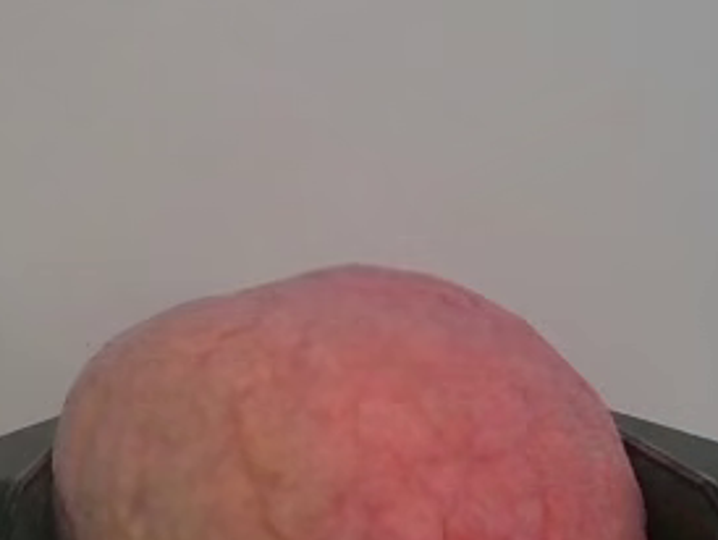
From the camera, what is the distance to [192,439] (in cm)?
6.8

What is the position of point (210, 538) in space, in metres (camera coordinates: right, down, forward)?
(-0.009, 0.017, 0.064)

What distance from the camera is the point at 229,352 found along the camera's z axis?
0.073m

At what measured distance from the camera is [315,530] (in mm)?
63

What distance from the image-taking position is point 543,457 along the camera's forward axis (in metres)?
0.071

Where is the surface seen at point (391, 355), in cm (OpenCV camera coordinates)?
(0.2, 0.6, 7.2)

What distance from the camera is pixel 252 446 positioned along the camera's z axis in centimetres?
6.6

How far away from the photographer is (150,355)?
76mm

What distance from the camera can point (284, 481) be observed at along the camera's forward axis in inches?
2.55

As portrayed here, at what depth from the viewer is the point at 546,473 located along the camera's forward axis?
0.070 metres

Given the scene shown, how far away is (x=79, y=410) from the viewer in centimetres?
7.6
